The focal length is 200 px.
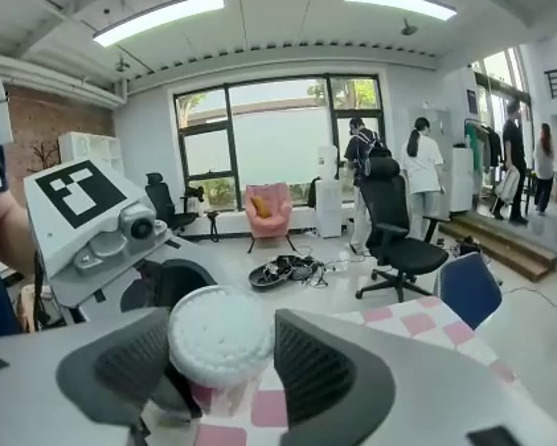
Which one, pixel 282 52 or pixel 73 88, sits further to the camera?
pixel 282 52

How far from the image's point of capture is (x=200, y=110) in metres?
2.947

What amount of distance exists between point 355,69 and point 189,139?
9.921ft

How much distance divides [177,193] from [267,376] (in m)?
3.292

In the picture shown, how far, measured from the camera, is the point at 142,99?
8.215 ft

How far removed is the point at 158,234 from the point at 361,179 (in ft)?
6.006

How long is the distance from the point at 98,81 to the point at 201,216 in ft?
9.449

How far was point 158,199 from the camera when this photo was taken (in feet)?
8.706

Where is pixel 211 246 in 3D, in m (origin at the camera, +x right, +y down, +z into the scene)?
(-1.017, 0.376, 2.921)

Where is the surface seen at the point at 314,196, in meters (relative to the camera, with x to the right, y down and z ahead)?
(0.579, -0.419, 3.269)

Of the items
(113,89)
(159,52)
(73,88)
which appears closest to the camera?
(73,88)

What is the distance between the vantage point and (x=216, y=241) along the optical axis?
3136 mm

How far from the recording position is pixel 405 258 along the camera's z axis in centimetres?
141.9

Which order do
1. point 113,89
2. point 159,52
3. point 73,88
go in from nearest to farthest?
point 73,88, point 159,52, point 113,89

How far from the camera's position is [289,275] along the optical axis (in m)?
1.975

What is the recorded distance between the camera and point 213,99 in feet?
9.568

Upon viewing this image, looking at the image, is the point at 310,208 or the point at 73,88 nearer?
the point at 73,88

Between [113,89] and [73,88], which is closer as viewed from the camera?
[73,88]

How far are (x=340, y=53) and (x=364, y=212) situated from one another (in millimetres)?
2387

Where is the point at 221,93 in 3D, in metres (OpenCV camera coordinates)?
(-0.856, -2.204, 2.896)

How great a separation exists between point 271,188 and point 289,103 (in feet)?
4.860

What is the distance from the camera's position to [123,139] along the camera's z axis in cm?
262.6

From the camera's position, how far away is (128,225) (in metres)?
0.117
